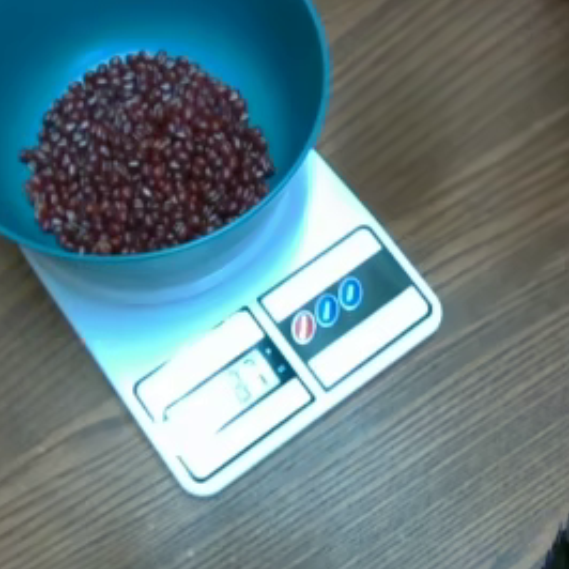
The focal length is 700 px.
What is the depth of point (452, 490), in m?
0.326
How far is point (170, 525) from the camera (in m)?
0.328
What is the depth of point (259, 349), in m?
0.332
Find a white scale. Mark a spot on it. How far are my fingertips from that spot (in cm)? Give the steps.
Where the fingertips would meet: pixel (218, 560), depth ≈ 9.5 cm
White scale: pixel (238, 347), depth ≈ 33.2 cm
Forward = object depth − fingertip depth = 33.2 − 9.5 = 23.7 cm
Right of the fingertips ≈ 0.7 cm
Down from the fingertips ≈ -1.8 cm
Distance = √(forward² + right² + down²) = √(23.7² + 0.7² + (-1.8)²) = 23.8 cm
